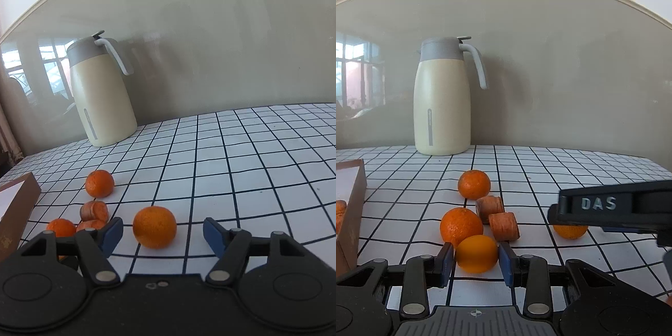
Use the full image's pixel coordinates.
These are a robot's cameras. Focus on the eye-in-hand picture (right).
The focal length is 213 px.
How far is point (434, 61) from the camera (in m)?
0.37
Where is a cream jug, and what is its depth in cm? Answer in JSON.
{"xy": [442, 99], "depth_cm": 40.6}
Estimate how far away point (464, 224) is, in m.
0.18
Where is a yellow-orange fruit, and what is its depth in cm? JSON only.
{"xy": [476, 253], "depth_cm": 13.7}
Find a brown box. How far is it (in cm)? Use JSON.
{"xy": [348, 215], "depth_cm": 16.6}
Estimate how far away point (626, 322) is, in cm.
4.5
